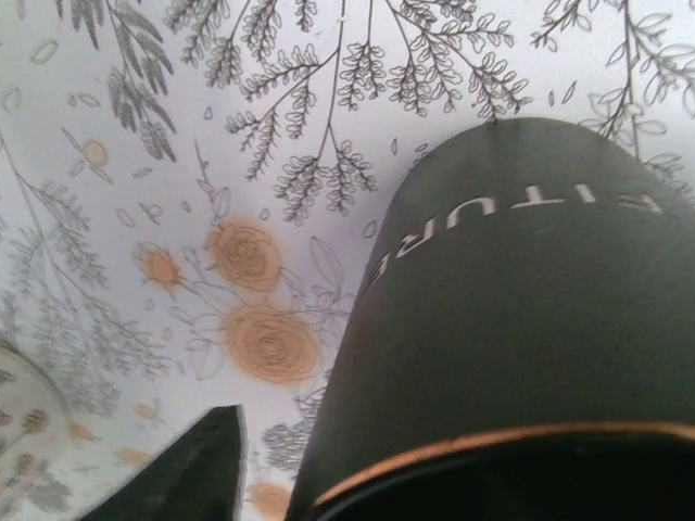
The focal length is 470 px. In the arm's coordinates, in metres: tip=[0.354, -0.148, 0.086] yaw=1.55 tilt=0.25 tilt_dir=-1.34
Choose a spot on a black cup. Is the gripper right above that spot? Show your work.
Black cup: at (563, 380)
Where the gripper would land: (397, 255)
Error right in the picture ≈ 0.029 m
Error up in the picture ≈ 0.044 m (measured in the arm's xy plane; from this camera angle, the point appears below the landing spot)
Picture right, in the arm's axes = (cos(yaw), sin(yaw)) = (cos(1.55), sin(1.55)) = (0.021, 1.000)
Picture up, in the arm's axes = (-sin(yaw), cos(yaw)) = (-1.000, 0.021)
Move = error right × picture right + error up × picture up = 0.029 × (0.021, 1.000) + 0.044 × (-1.000, 0.021) = (-0.043, 0.030) m
Target = tip + move = (0.354, -0.148) + (-0.043, 0.030) = (0.311, -0.118) m
Distance to move = √((-0.043)² + 0.030²) = 0.052 m
Lined up (within 0.02 m)? 0.052 ≥ 0.02, so no
